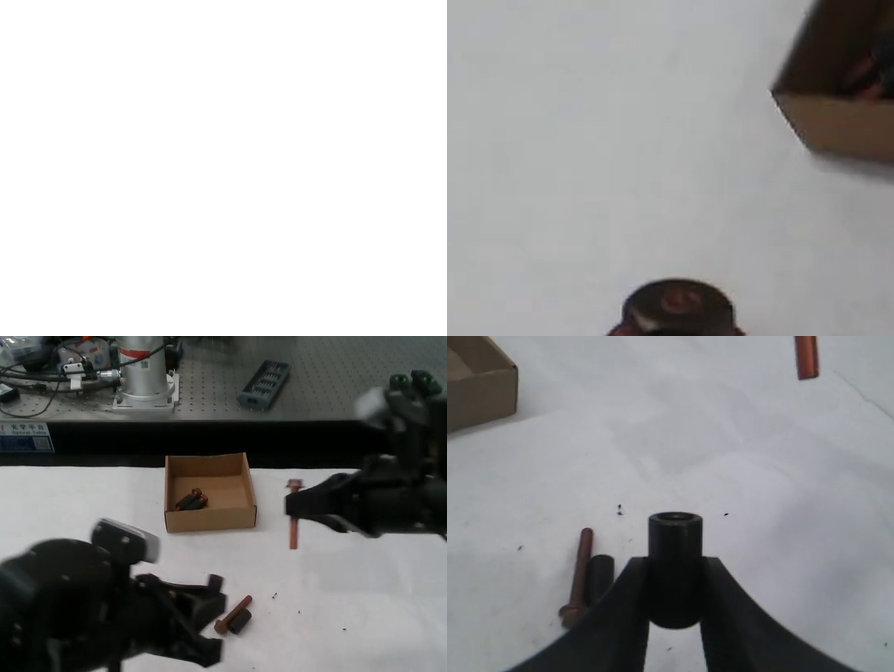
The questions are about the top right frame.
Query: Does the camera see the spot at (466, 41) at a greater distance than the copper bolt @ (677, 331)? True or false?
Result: true
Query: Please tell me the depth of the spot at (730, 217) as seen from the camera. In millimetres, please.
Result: 390 millimetres
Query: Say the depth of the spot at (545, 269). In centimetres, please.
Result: 44.9 centimetres
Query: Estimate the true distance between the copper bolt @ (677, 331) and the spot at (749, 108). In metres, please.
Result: 0.320 metres
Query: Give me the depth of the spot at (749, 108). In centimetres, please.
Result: 41.8 centimetres
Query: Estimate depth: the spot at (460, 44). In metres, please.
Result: 0.621 metres
